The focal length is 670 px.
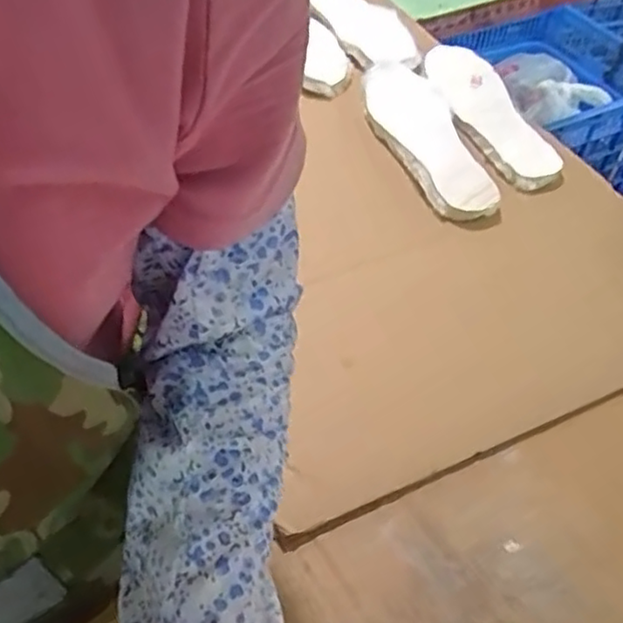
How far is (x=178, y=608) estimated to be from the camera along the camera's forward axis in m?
0.309

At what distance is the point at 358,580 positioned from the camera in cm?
45.5

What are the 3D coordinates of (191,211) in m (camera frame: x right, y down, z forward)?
(-0.049, -0.040, 0.272)

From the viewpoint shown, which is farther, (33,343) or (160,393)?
(160,393)

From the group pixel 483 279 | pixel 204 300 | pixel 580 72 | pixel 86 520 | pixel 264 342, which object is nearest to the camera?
pixel 204 300

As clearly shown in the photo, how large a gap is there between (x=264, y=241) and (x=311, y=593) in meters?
0.262

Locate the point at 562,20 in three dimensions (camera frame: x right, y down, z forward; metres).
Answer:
(0.652, -0.756, 1.748)

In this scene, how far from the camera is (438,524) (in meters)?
0.484

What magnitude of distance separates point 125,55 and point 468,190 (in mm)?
599

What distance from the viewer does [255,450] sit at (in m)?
0.335

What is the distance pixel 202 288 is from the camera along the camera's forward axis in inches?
12.24

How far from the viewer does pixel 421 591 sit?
45.0 centimetres

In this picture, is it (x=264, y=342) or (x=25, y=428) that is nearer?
(x=25, y=428)

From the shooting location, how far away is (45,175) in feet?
0.631

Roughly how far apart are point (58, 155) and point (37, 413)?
0.093 metres

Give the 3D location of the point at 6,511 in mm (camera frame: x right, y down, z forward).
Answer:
(-119, 78, 258)

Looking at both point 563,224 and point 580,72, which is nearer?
point 563,224

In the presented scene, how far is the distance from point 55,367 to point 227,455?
0.127m

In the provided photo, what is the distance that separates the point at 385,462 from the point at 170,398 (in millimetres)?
695

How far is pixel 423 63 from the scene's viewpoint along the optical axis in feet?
2.812

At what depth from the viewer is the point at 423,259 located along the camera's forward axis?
92.7 centimetres

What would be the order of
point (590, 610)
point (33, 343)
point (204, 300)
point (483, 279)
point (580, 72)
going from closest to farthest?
point (33, 343) < point (204, 300) < point (590, 610) < point (483, 279) < point (580, 72)

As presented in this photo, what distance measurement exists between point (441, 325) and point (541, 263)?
0.181m
